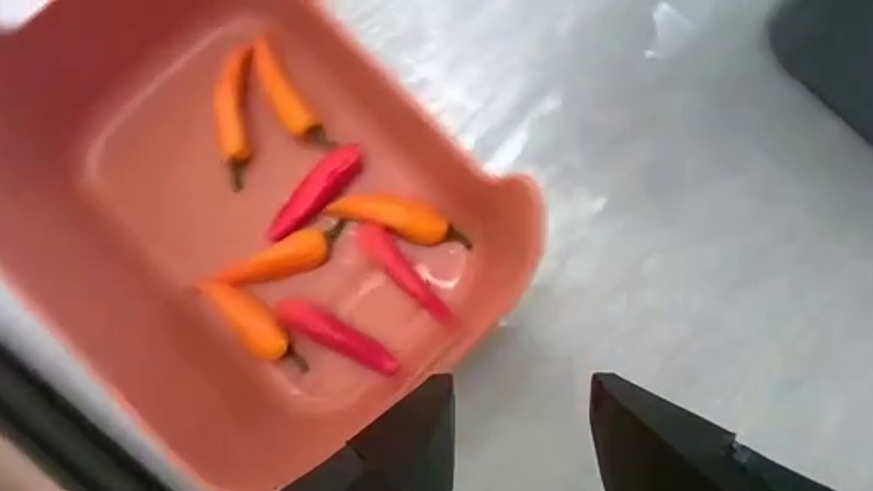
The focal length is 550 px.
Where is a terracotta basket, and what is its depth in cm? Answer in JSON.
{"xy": [77, 177], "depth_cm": 24.5}
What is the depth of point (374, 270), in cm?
25.2
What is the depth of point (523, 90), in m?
0.26
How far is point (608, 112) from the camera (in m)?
0.26
